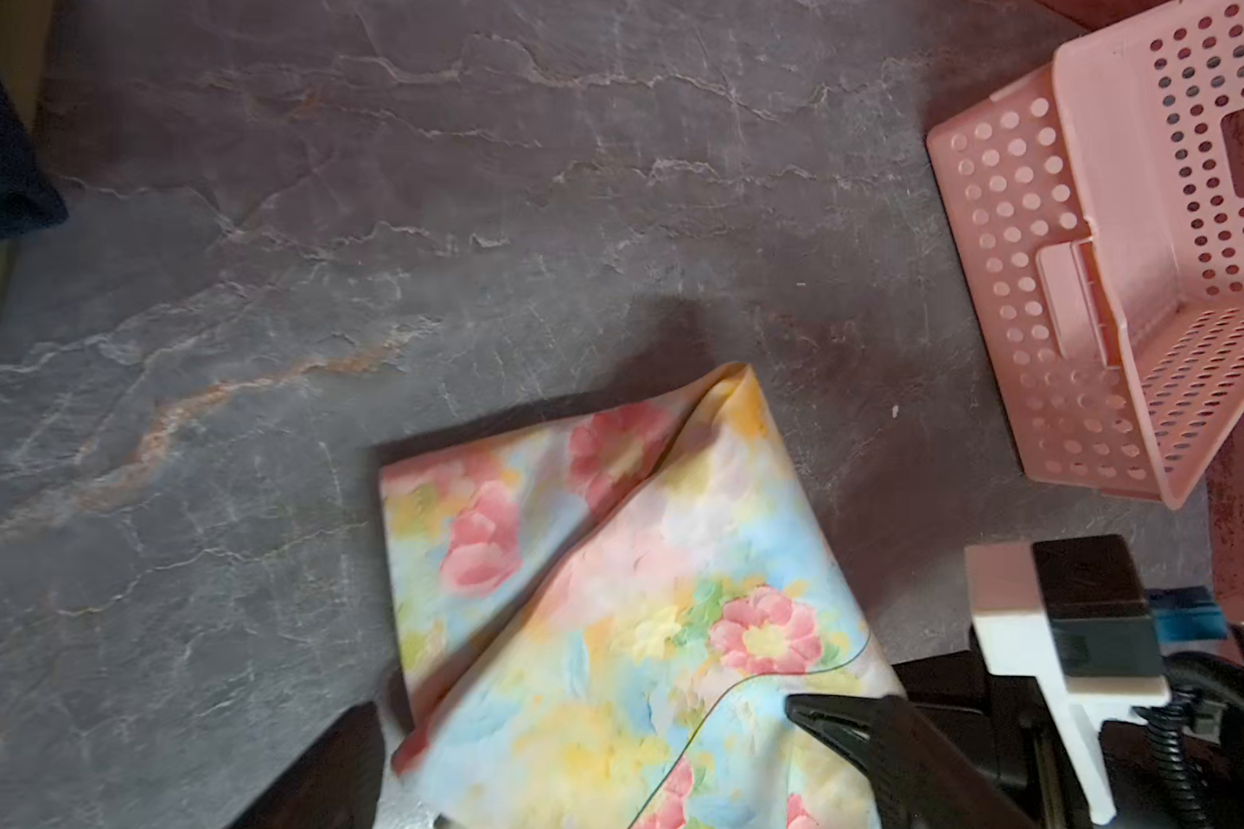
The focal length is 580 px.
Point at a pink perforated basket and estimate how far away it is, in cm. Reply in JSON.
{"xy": [1131, 245], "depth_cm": 49.6}
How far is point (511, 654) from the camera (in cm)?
20.2
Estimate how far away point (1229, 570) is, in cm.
59.9
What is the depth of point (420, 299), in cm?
22.2
